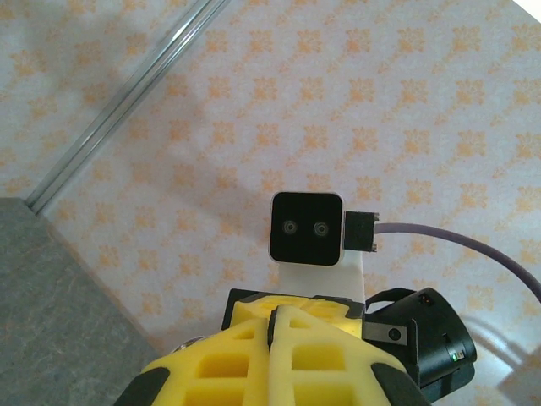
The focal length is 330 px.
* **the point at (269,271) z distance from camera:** 67.3 cm
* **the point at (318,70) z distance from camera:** 65.5 cm
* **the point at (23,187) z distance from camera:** 69.1 cm
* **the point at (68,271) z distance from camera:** 64.9 cm
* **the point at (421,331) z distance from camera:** 22.1 cm
